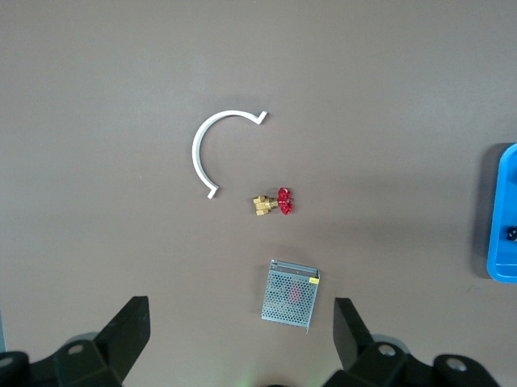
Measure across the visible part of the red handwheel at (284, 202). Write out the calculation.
True span ≈ 5.2 cm
Edges: (282, 187), (287, 214)
Span in pixels = √((287 - 282)² + (214 - 187)²) = 27 px
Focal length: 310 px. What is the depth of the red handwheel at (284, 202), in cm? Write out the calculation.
Distance from the camera = focal length · true span / span in pixels = 310 · 5.2 / 27 = 59.7 cm
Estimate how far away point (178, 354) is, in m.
0.72
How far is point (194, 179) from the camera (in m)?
0.64
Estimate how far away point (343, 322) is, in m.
0.13
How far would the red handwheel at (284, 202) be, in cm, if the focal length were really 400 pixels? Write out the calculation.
Distance from the camera = focal length · true span / span in pixels = 400 · 5.2 / 27 = 77.0 cm
